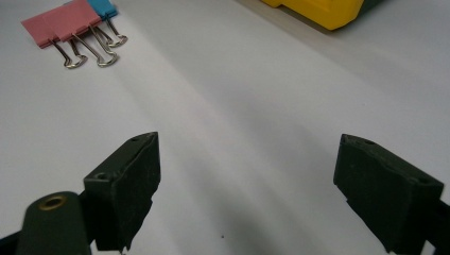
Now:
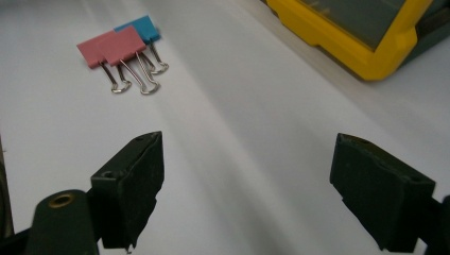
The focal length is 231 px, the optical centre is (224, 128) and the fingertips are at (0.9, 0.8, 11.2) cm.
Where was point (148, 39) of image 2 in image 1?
[103, 14]
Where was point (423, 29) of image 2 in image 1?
out of view
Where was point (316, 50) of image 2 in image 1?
[279, 11]
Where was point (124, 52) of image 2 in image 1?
[76, 25]
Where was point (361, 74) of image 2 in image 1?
[325, 25]
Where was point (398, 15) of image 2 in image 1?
out of view
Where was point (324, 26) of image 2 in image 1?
out of view
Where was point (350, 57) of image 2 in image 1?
[312, 9]
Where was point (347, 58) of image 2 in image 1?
[310, 11]
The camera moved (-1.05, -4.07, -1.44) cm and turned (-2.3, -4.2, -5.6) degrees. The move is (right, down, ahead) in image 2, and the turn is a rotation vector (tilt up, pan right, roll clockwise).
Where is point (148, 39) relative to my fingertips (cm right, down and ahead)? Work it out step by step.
Match in image 1: (103, 14)
Lens distortion: small
Without the rotation = (103, 14) rotated by (2.3, 4.2, 5.6) degrees = (133, -4)
Disparity in y = -4 - 39 = -43 px
Pixels from centre = -4 - 128 = -132 px
Depth = (focal length * move down - pixels from centre * move ahead) / disparity = (231 * (-4.07) - (-132) * (-1.44)) / (-43) = (-940.17 - 190.08) / (-43) = -1130.25 / (-43) = 26.3 cm
Right of the camera ~ -8.8 cm
Down from the camera ~ -10.1 cm
From the fingertips = (right, down, depth) - fingertips = (-8.8, -10.1, 26.3) - (0.9, 0.8, 11.2) = (-9.7, -10.9, 15.1) cm
If I closed now, would that point be between the fingertips? no
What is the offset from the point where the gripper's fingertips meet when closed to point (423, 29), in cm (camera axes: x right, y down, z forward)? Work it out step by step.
Match in image 1: out of view, so can't triangulate
Estimated depth ~ 16.6 cm
Right of the camera ~ 14.5 cm
Down from the camera ~ -7.2 cm
From the fingertips = (right, down, depth) - fingertips = (14.5, -7.2, 16.6) - (0.9, 0.8, 11.2) = (13.6, -8.0, 5.4) cm
If I closed now, would that point be between the fingertips? no
